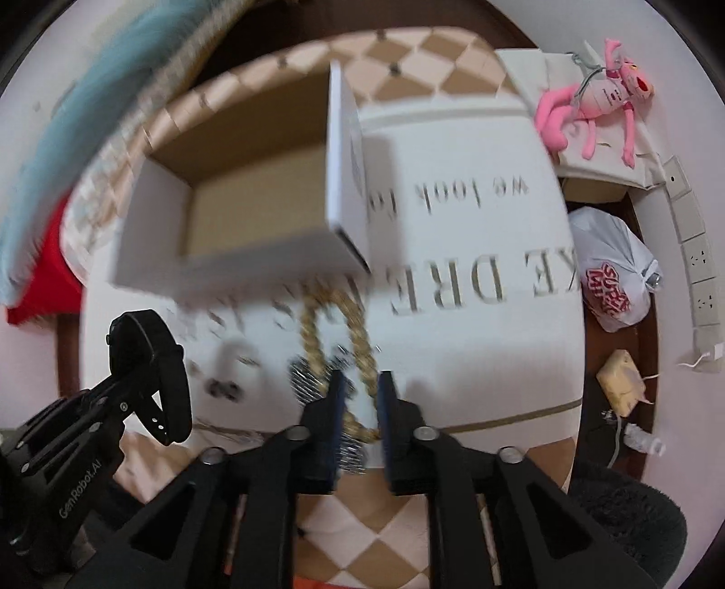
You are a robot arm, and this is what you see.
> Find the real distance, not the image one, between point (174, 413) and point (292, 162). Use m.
0.193 metres
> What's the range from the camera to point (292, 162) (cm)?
19.6 centimetres
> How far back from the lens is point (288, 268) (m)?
0.157 metres
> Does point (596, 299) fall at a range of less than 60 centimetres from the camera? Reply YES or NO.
YES
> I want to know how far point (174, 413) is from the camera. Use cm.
11.4 centimetres
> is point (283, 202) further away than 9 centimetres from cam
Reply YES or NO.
YES
